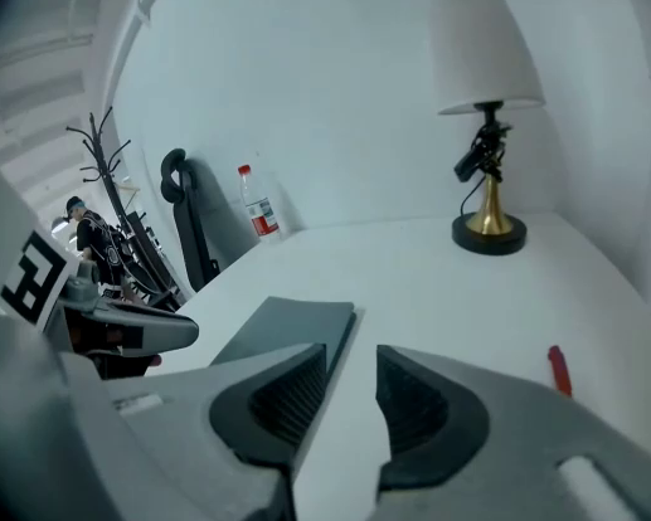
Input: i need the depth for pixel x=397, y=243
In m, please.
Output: 0.345 m.
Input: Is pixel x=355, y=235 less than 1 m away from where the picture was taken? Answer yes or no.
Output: Yes.
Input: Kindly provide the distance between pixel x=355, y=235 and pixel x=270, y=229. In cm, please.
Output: 24.7 cm.
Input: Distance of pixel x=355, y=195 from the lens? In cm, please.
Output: 45.4 cm.
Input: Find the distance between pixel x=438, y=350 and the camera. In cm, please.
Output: 15.3 cm.
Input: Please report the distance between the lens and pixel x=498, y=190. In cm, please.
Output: 21.3 cm.
